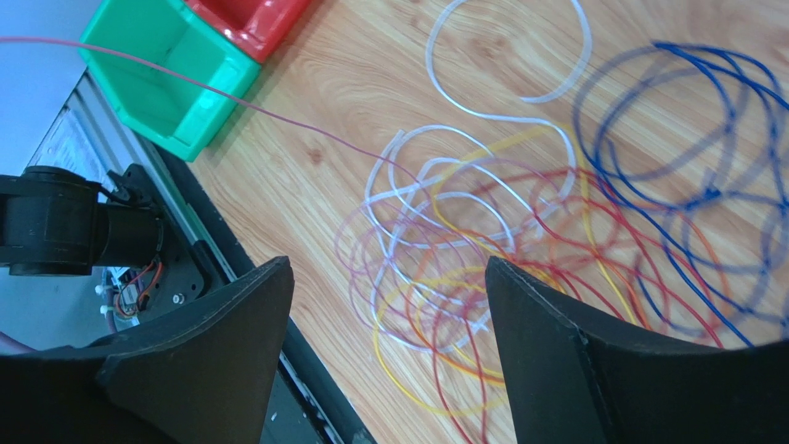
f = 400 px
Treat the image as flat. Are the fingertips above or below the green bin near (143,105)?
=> Below
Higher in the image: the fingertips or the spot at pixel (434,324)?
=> The fingertips
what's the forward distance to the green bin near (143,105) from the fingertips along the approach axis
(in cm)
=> 26 centimeters
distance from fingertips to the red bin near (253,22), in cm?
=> 31 centimeters
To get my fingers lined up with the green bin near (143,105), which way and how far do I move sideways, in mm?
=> Left by 249 millimeters
